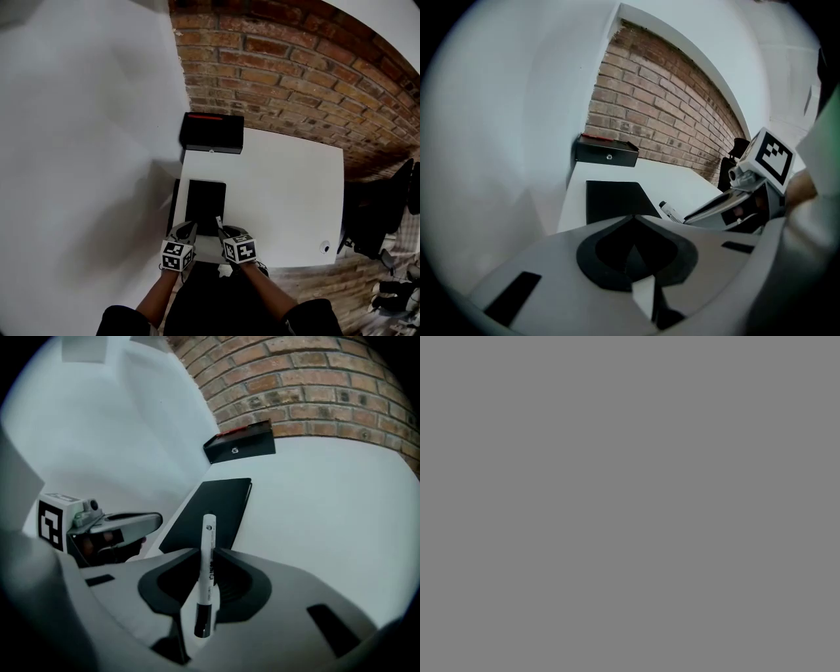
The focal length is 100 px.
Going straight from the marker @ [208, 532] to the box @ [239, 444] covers 27.8cm.
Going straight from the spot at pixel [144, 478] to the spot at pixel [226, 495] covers 28.2cm.
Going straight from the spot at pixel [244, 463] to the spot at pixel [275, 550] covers 25.1cm.
